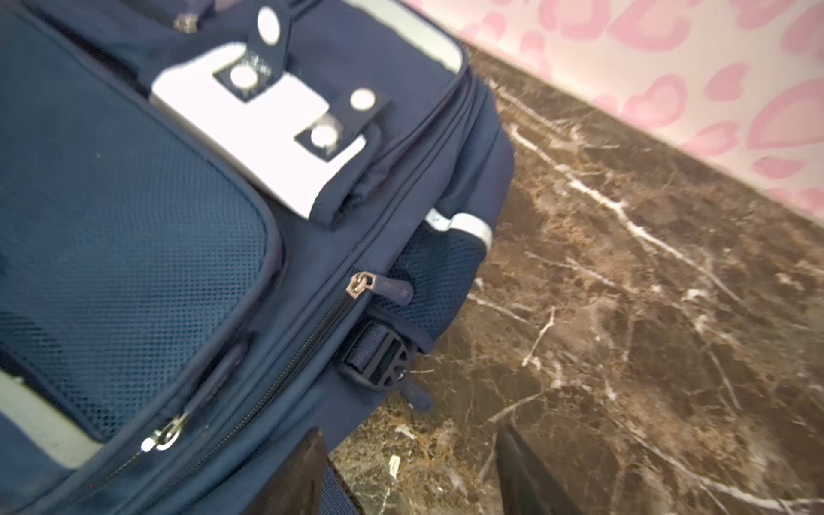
Q1. lateral delta fingertips to the black buckle near (387,367)
A rough figure will do. Tell me briefly.
A1. For the black buckle near (387,367): 10 mm to the left.

Q2. lateral delta fingertips to the bag near (219,315)
A rough figure will do. Tell me briefly.
A2. For the bag near (219,315): 70 mm to the left.

Q3. Please tell me if, in the camera image, the end effector must shift up or down to be aimed at the bag near (219,315). Answer in a sentence.
A3. Shift up.

Q4. Advance the TCP 120 mm along its approach direction: would it remain short of the black buckle near (387,367)?
A4. no

Q5. What forward distance along the tool axis separates the fingertips from the bag near (219,315)? A rough figure will do. Tell me briefly.
A5. 27 mm forward.

